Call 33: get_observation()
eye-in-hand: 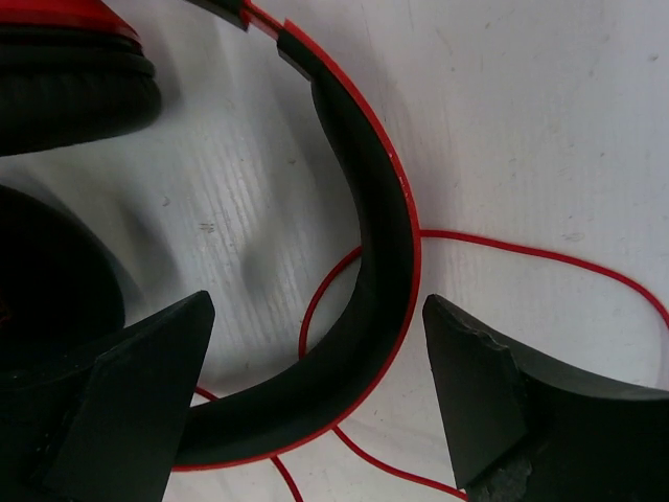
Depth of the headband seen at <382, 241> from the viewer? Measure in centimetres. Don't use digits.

fifteen centimetres

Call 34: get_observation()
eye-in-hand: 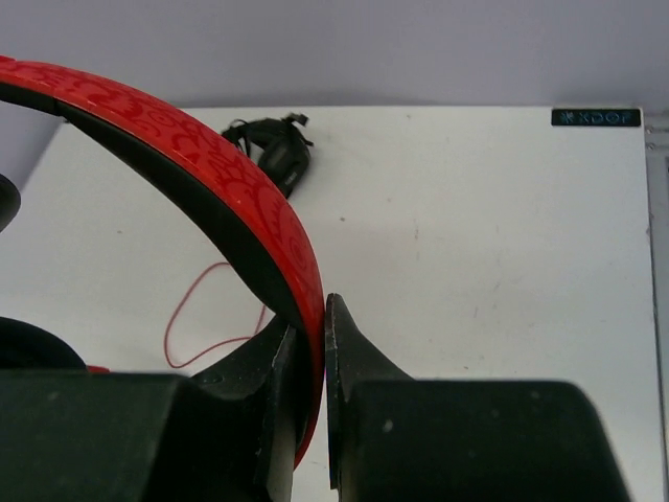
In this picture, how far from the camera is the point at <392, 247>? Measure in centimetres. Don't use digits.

fifty-seven centimetres

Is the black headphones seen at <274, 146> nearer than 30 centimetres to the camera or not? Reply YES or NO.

NO

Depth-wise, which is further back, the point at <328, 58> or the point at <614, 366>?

the point at <328, 58>

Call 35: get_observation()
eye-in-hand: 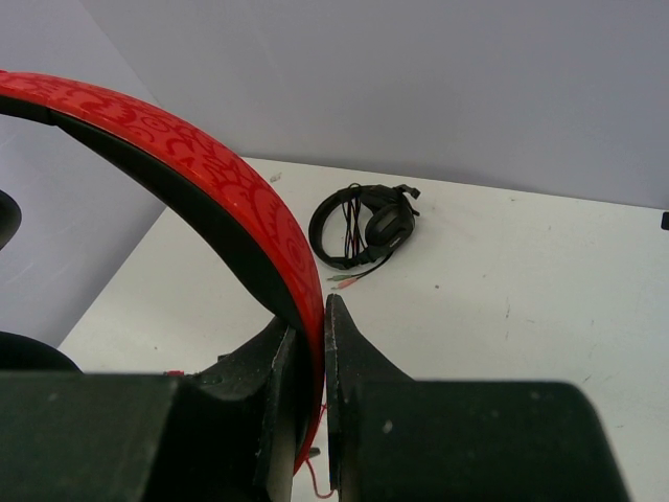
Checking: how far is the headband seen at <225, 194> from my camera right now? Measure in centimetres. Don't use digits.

nine centimetres

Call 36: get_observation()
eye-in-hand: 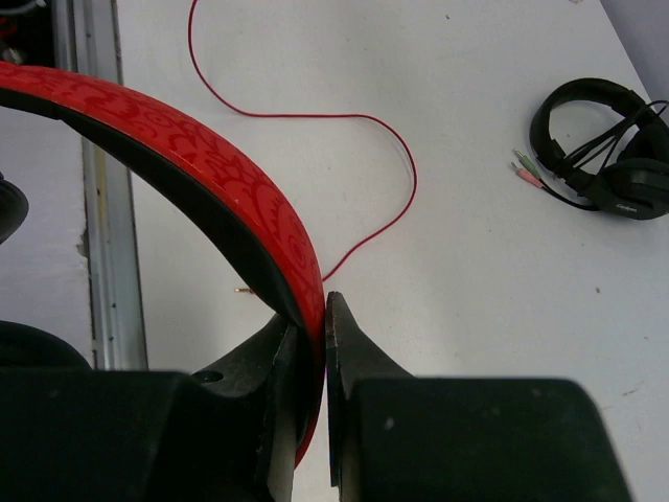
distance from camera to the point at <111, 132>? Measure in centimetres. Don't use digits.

nine centimetres

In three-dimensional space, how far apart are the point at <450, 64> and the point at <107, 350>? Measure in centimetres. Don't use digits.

fifty-two centimetres

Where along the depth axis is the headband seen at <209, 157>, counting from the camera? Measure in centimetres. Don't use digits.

ten centimetres

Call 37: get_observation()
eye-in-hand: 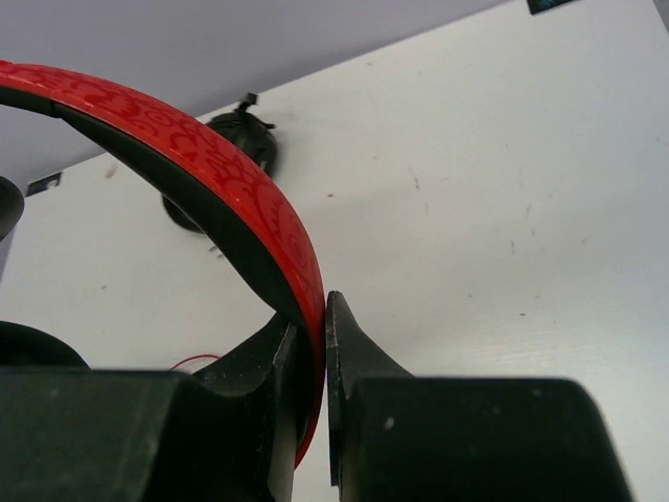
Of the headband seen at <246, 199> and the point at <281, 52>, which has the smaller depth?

the headband seen at <246, 199>

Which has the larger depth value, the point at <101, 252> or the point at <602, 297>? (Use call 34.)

the point at <101, 252>

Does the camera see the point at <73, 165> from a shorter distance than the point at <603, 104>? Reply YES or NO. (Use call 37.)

NO

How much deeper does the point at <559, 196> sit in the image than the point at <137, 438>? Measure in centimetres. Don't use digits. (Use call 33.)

seven centimetres

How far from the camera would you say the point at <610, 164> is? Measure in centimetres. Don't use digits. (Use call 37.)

forty centimetres

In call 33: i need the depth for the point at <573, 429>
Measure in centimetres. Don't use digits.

six centimetres

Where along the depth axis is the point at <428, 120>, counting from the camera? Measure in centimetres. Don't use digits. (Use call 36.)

fifty centimetres

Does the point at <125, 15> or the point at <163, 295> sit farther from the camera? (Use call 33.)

the point at <163, 295>

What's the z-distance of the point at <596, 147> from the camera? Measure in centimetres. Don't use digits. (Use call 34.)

fifty-five centimetres

